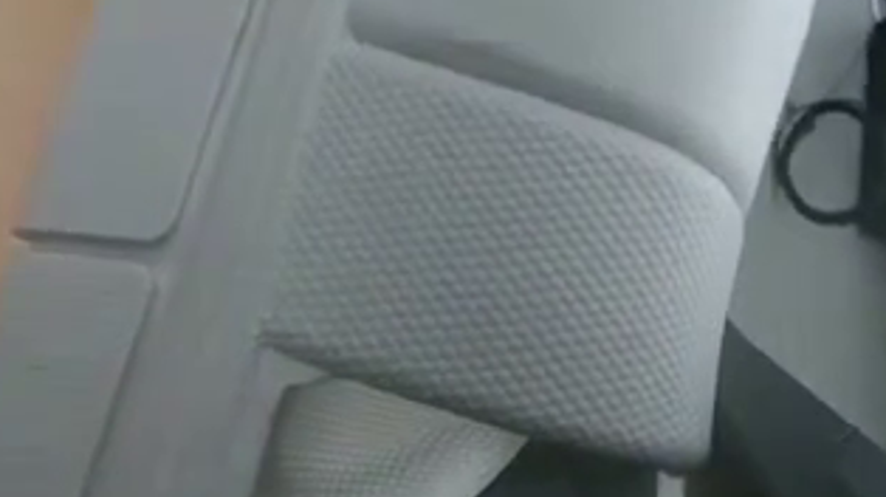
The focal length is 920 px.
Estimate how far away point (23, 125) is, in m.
0.286
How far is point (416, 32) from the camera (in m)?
0.076
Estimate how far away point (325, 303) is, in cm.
7.4
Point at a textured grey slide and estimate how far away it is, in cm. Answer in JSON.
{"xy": [379, 230], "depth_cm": 7.4}
